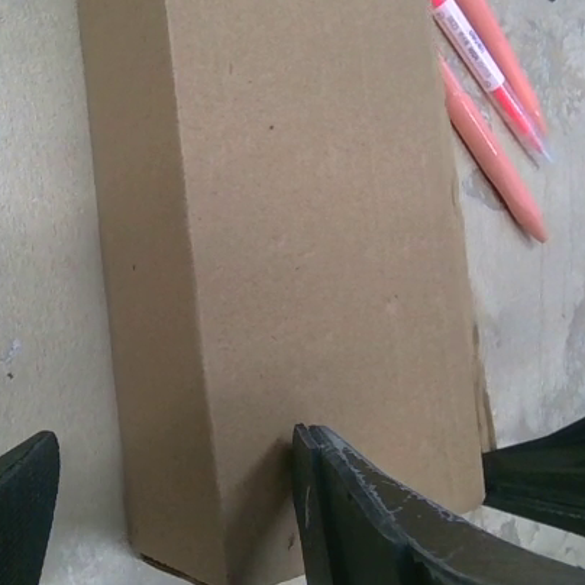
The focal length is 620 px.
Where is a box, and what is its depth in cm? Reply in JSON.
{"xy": [290, 293], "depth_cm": 15.1}
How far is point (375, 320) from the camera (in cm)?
16.5
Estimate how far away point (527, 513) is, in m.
0.185
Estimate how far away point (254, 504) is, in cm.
14.2
